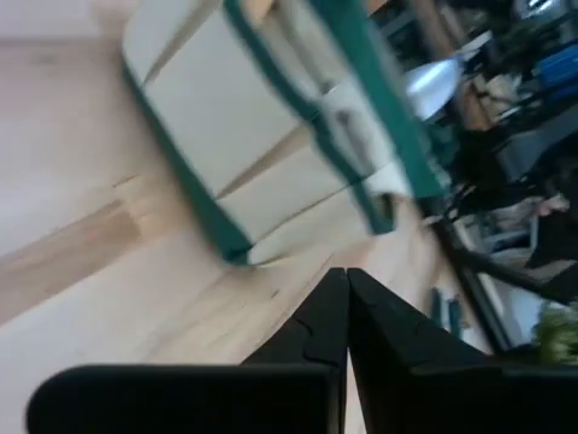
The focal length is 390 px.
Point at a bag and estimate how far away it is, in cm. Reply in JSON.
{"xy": [294, 142], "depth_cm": 22.3}
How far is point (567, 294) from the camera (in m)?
0.604
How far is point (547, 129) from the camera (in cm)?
55.0
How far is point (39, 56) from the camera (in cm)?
22.5
